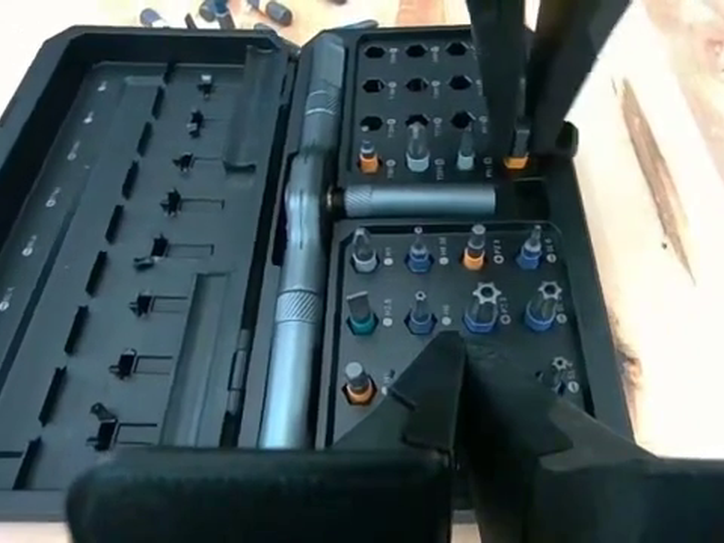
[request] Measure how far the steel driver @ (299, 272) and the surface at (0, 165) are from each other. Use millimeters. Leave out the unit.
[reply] 108
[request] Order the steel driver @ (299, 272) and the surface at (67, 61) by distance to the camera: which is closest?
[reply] steel driver @ (299, 272)
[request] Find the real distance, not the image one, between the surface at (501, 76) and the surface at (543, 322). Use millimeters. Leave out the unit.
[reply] 68
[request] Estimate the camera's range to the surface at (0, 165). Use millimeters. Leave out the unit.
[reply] 166
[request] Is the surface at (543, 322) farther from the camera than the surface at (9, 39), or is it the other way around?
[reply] surface at (9, 39)
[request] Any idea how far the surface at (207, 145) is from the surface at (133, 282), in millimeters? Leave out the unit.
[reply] 57
